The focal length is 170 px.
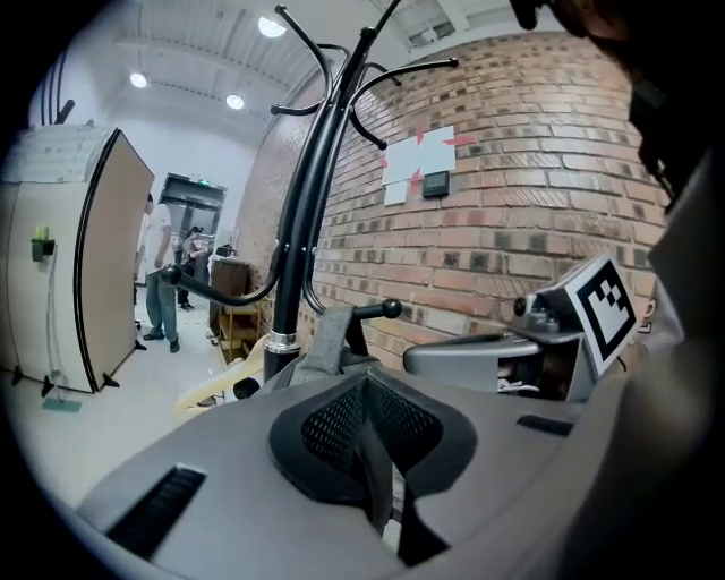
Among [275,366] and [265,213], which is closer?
[275,366]

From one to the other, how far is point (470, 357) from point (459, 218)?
0.46 meters

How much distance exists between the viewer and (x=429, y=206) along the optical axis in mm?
491

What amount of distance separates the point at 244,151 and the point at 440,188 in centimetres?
505.1

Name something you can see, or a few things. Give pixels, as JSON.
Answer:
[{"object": "dark strap", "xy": [377, 477]}]

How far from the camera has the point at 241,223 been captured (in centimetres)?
269.6

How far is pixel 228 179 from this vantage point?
2967mm

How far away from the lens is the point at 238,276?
1.61 meters

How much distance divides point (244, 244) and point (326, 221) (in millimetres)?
2209

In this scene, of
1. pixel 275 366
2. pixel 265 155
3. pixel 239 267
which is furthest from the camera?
pixel 265 155

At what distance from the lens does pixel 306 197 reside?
186 millimetres

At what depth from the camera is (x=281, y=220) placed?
18.3 centimetres

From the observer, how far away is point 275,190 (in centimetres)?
151.7

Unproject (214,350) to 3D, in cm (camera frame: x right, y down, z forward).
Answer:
(-161.0, 66.3, 144.5)

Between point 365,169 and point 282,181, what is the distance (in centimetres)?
118.5

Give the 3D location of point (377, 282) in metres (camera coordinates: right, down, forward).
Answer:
(0.051, -0.025, 0.613)

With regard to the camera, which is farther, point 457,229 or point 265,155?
point 265,155

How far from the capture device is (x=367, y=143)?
2.289 feet
